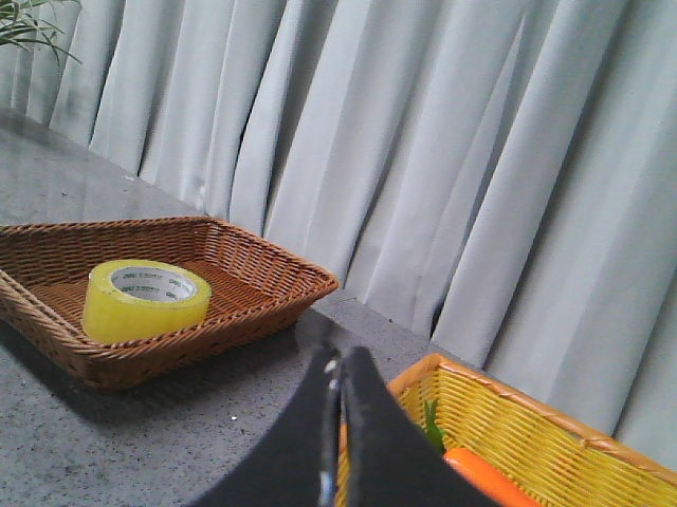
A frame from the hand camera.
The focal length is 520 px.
Input: Point (11, 98) vs point (439, 105): how much deeper into the scene is the first? I need it in millimetres. No need to be exact. Just the number.
Output: 631
Input: Depth of point (270, 149) from the viewer? I need it in millimetres. No need to be exact. Just the number.
Output: 846
Input: If you measured straight from point (120, 60) to point (11, 98) with a ruler, what would you get? I need it in millimetres. No need to be exact. Just the number.
Output: 450
